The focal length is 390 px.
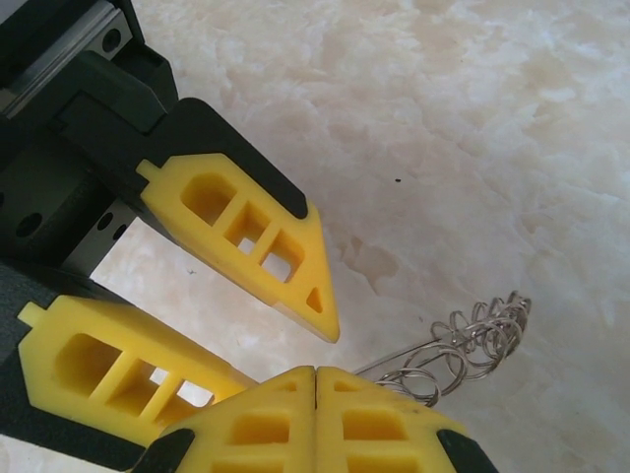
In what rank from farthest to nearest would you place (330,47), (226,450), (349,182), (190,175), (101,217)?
(330,47) > (349,182) > (101,217) > (190,175) > (226,450)

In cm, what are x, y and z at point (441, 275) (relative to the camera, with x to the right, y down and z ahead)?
(8.2, 2.3, 25.3)

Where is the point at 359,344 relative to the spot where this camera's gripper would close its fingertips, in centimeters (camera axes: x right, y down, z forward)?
(2.7, 2.9, 14.7)

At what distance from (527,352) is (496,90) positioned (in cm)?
20.9

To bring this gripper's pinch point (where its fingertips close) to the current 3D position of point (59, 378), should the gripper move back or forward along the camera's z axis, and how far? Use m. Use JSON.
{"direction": "back", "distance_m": 0.019}

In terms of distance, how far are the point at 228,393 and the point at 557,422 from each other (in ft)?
0.66

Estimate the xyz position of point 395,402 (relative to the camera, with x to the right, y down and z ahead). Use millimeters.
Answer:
(15, 30, 73)

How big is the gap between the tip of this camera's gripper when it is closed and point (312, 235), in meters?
0.04

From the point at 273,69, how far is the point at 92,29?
0.30 metres

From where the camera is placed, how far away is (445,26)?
0.35 m

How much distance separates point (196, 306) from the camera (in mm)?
268

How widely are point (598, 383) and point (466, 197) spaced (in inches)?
5.36

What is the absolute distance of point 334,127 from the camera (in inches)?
12.62

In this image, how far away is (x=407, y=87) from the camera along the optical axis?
0.33m

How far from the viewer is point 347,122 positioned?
12.62 inches

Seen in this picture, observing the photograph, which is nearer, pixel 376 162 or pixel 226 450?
pixel 226 450

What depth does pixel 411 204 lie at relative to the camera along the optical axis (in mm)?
278

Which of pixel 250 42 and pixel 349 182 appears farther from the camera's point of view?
pixel 250 42

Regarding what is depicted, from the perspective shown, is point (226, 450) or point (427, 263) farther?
point (427, 263)

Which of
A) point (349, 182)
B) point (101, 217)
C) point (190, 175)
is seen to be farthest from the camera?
point (349, 182)

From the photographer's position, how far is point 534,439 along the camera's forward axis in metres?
0.21

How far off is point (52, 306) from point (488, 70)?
0.35 metres

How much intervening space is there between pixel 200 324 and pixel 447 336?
0.16 m

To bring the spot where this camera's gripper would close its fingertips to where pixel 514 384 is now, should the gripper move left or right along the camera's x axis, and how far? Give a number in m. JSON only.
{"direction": "right", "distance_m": 0.113}

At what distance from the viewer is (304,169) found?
30.6cm

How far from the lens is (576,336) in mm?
225

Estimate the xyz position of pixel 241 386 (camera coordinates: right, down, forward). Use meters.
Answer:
(-0.018, 0.035, 0.092)
